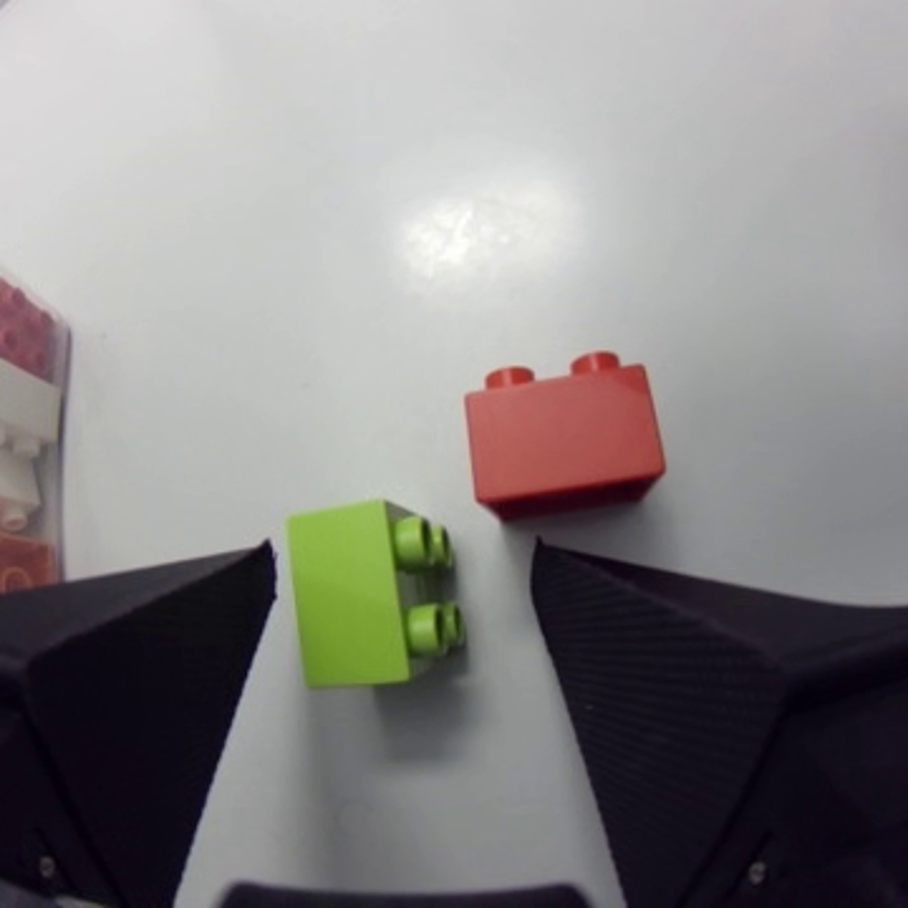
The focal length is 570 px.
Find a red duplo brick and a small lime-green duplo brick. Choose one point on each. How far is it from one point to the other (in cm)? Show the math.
Red duplo brick: at (566, 442), depth ~ 8.8 cm
Small lime-green duplo brick: at (366, 593), depth ~ 9.1 cm
Offset in the image plane ~ 4.0 cm
Depth offset = 9.1 - 8.8 = 0.3 cm
Straight-line distance = sqrt(offset in the image plane**2 + depth offset**2) = sqrt(4.0**2 + 0.3**2) = 4.0 cm
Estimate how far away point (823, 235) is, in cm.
11.2
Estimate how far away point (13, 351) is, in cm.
13.9
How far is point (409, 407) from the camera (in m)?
0.131
